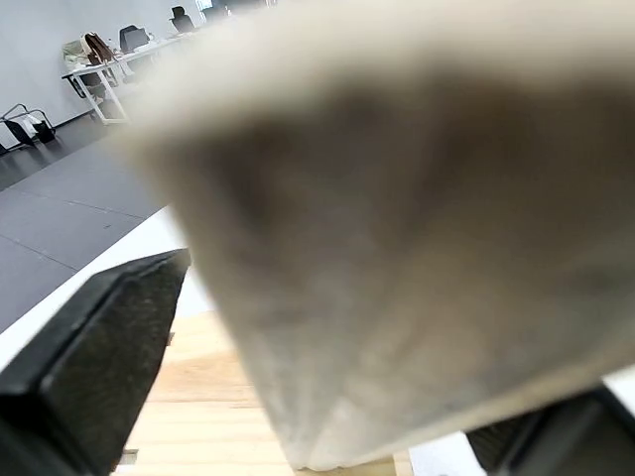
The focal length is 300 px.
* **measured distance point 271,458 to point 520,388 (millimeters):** 168
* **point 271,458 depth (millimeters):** 179
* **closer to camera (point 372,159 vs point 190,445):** point 372,159
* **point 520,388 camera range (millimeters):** 59
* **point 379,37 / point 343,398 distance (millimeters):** 74
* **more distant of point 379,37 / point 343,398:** point 343,398
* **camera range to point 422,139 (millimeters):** 39
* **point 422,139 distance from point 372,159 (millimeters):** 7
